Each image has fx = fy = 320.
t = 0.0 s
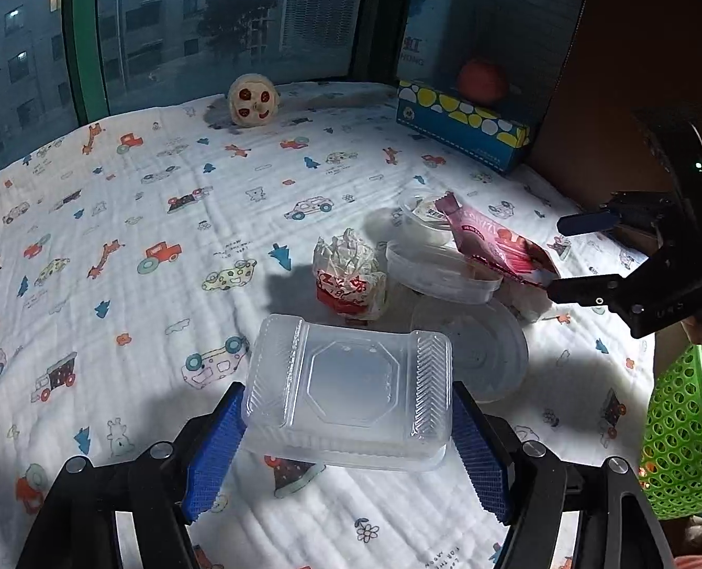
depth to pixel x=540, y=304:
24 centimetres.
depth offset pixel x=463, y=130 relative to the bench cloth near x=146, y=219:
15 centimetres.
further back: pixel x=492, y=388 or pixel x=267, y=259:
Pixel x=267, y=259.
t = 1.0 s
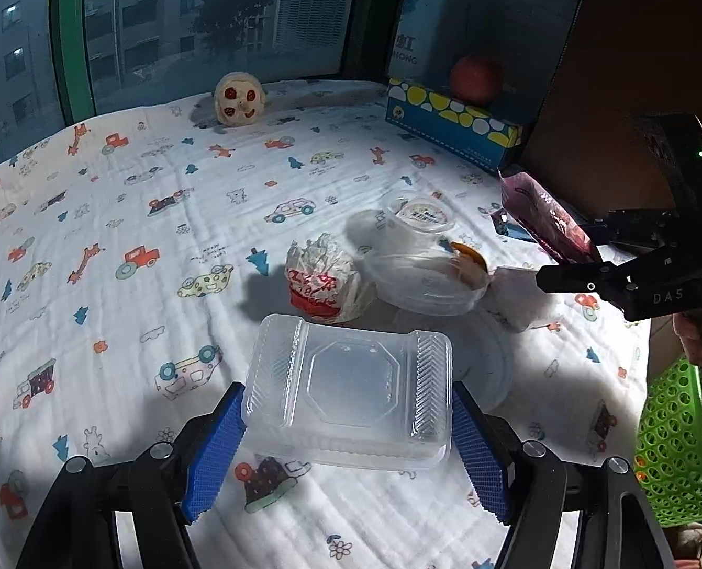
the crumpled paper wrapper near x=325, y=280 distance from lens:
20 centimetres.
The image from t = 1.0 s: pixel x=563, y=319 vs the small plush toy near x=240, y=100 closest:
Pixel x=563, y=319.
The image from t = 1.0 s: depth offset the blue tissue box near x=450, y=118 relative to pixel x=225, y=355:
22 centimetres.
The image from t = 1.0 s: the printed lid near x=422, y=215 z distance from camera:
30 centimetres.
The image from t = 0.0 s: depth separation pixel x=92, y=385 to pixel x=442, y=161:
27 centimetres.
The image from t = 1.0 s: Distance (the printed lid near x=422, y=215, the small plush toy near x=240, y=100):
32 centimetres.
